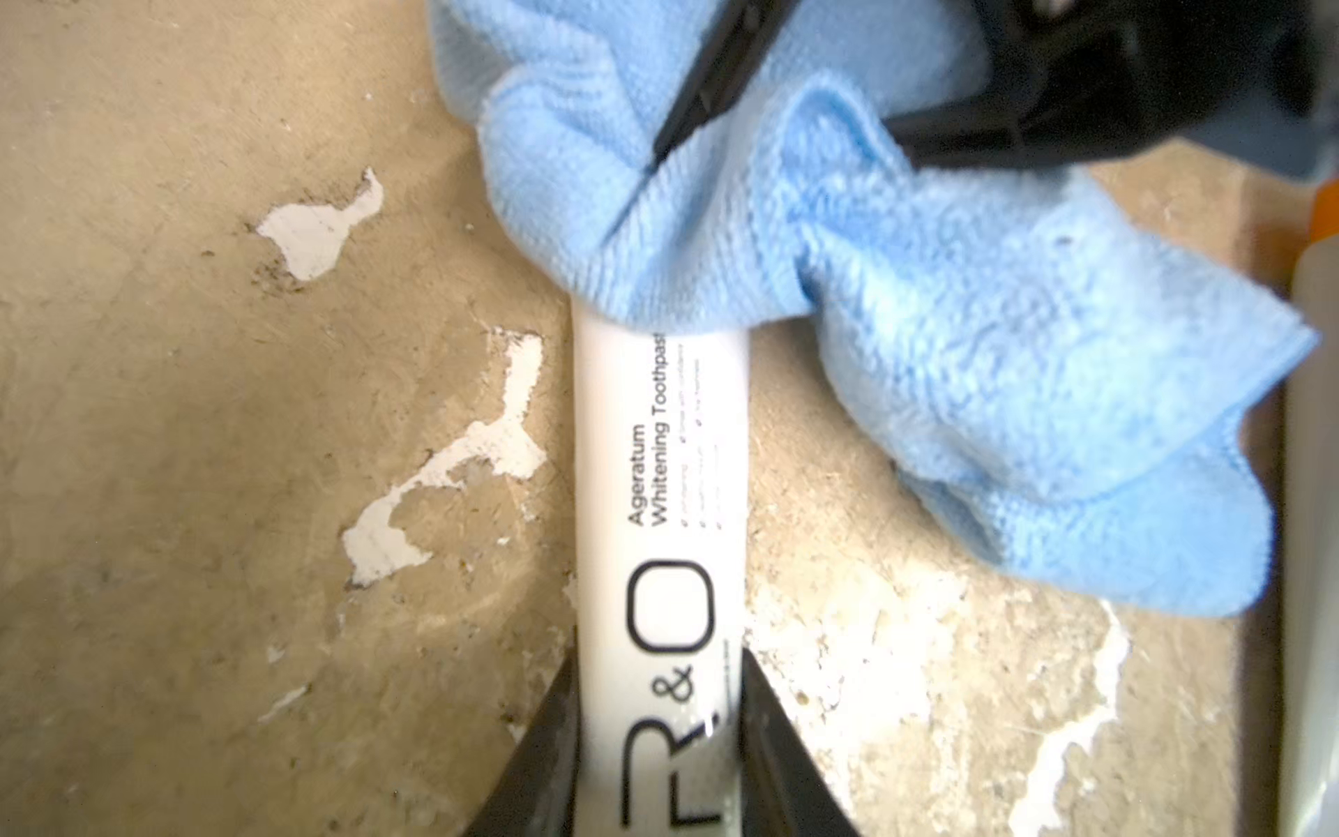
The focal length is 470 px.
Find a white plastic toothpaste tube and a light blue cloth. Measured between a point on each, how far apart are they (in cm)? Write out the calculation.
White plastic toothpaste tube: pixel (662, 390), depth ≈ 8.7 cm
Light blue cloth: pixel (1053, 361), depth ≈ 7.2 cm
Offset in the image plane ≈ 6.0 cm
Depth offset = 8.7 - 7.2 = 1.5 cm
Straight-line distance = √(offset in the image plane² + depth offset²) = √(6.0² + 1.5²) = 6.2 cm
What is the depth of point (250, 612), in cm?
9.7
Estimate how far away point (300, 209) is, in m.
0.116
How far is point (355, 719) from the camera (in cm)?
9.4
